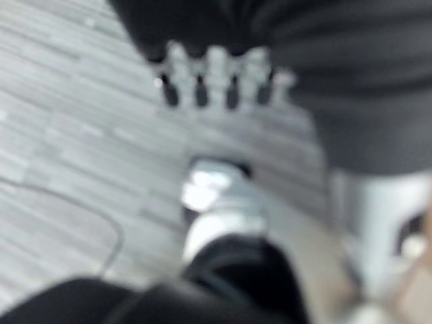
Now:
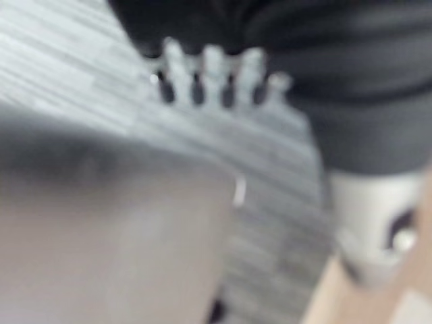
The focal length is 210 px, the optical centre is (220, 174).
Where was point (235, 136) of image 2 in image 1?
[264, 145]
